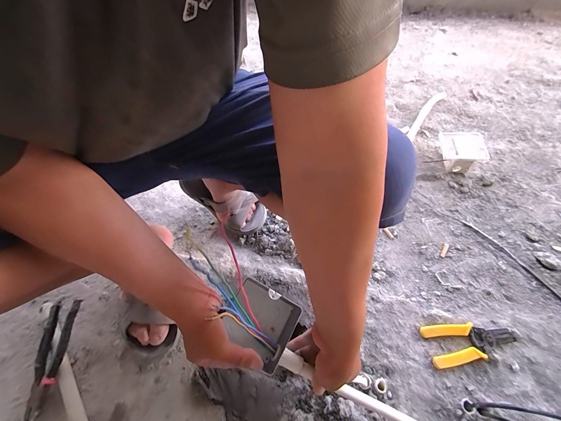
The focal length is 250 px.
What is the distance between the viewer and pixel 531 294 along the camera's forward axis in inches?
19.16

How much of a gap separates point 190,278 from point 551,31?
182.9 centimetres

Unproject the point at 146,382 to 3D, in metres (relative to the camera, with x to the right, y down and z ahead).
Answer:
(-0.232, 0.297, 0.434)

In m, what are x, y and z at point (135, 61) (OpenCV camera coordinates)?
(-0.096, -0.099, 0.167)

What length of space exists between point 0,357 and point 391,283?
0.76 metres

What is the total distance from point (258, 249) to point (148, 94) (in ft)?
1.45

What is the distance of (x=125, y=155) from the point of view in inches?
11.01

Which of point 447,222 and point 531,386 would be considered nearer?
point 531,386

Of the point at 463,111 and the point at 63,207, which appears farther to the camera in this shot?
the point at 463,111

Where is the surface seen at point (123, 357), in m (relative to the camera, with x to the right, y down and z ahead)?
(-0.288, 0.269, 0.461)

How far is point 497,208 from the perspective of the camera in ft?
2.04

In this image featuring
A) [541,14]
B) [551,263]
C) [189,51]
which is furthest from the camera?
[541,14]

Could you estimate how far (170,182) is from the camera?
0.74 metres

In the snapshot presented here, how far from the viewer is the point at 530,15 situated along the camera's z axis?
1.26m

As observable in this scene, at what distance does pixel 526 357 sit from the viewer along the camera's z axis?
1.390 ft

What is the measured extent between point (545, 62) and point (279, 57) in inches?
57.06

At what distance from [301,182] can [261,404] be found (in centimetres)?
40.2

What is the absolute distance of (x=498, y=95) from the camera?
904 mm

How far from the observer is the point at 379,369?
433mm

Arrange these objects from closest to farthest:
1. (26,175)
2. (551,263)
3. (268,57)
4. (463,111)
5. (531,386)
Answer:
(268,57)
(26,175)
(531,386)
(551,263)
(463,111)

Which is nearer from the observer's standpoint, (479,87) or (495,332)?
(495,332)

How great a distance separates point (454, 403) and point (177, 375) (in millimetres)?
457

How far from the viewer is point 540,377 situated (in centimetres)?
40.9
